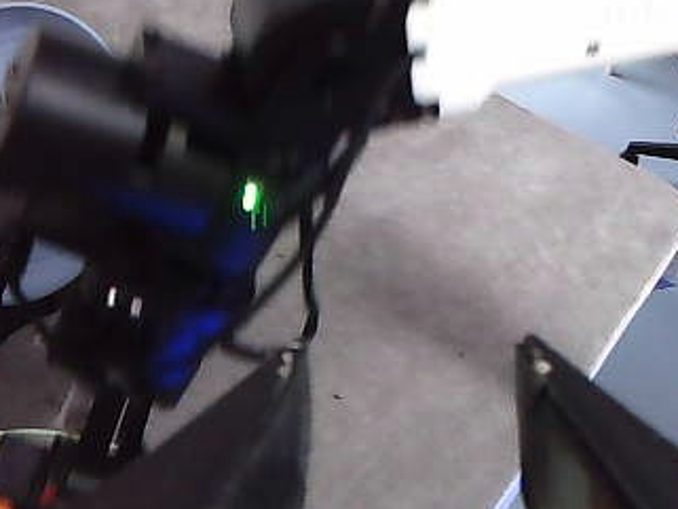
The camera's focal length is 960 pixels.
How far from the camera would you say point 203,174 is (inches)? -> 13.0 inches
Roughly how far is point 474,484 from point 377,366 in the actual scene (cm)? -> 11.0 centimetres
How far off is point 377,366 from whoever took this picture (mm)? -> 679 millimetres
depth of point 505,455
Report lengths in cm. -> 63.9 centimetres
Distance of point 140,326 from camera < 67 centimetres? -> yes
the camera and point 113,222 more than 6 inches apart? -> yes
